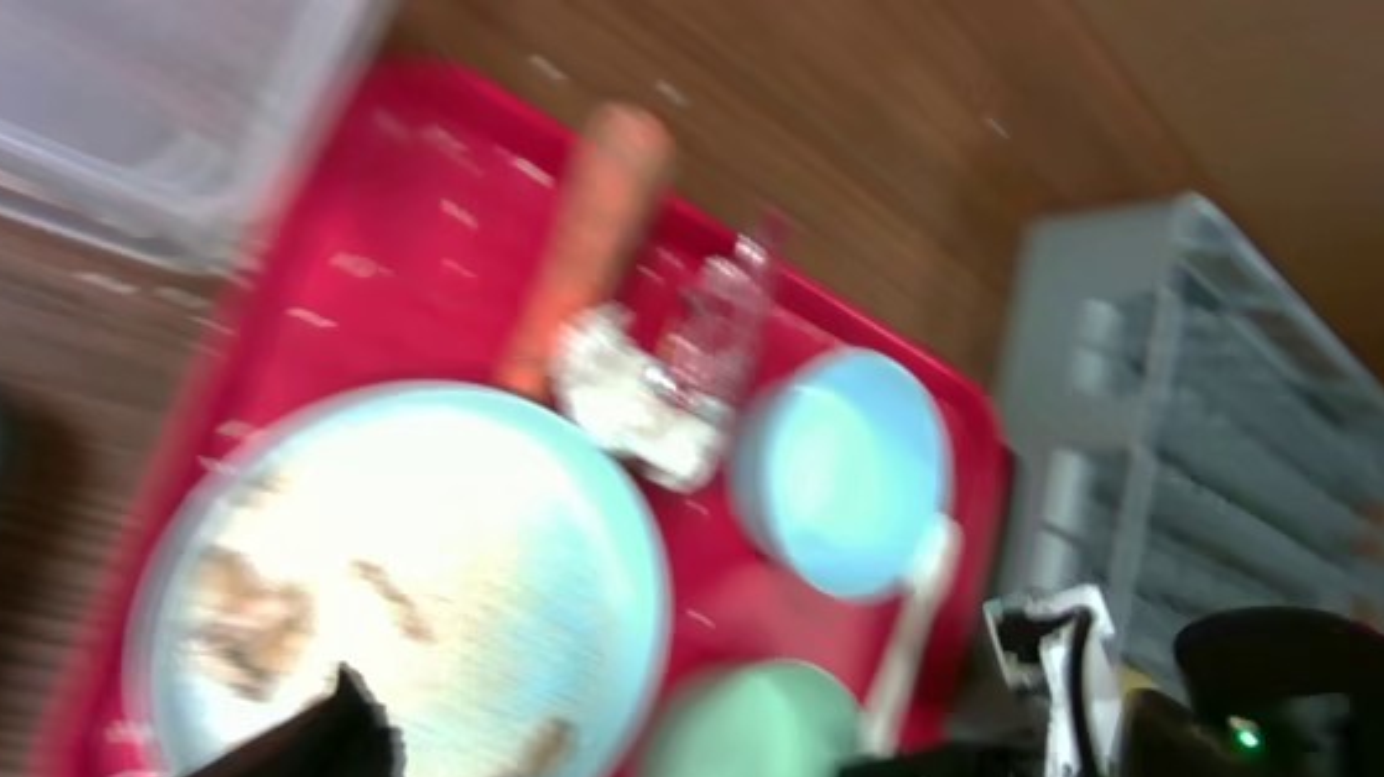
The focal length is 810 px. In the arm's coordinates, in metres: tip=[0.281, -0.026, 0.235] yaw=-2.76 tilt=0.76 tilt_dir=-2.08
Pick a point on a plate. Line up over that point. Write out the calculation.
Plate: at (427, 449)
Where the gripper would land: (361, 533)
Error right in the image ≈ 0.023 m
Error up in the image ≈ 0.031 m
Image right, in the arm's axes = (cos(yaw), sin(yaw)) = (cos(-2.76), sin(-2.76)) = (-0.928, -0.372)
Image up, in the arm's axes = (-sin(yaw), cos(yaw)) = (0.372, -0.928)
Move = error right · image right + error up · image up = 0.023 · (-0.928, -0.372) + 0.031 · (0.372, -0.928) = (-0.010, -0.037) m
Target = tip + move = (0.281, -0.026) + (-0.010, -0.037) = (0.271, -0.063) m
Distance to move = √((-0.010)² + (-0.037)²) = 0.038 m
Lined up already (within 0.02 m)? 0.038 ≥ 0.02, so no
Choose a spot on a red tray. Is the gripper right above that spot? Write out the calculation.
Red tray: at (384, 295)
Where the gripper would land: (361, 533)
Error right in the image ≈ 0.009 m
Error up in the image ≈ 0.088 m
Image right, in the arm's axes = (cos(yaw), sin(yaw)) = (cos(-2.76), sin(-2.76)) = (-0.928, -0.372)
Image up, in the arm's axes = (-sin(yaw), cos(yaw)) = (0.372, -0.928)
Move = error right · image right + error up · image up = 0.009 · (-0.928, -0.372) + 0.088 · (0.372, -0.928) = (0.024, -0.085) m
Target = tip + move = (0.281, -0.026) + (0.024, -0.085) = (0.305, -0.111) m
Distance to move = √(0.024² + (-0.085)²) = 0.088 m
Lined up (within 0.02 m)? 0.088 ≥ 0.02, so no
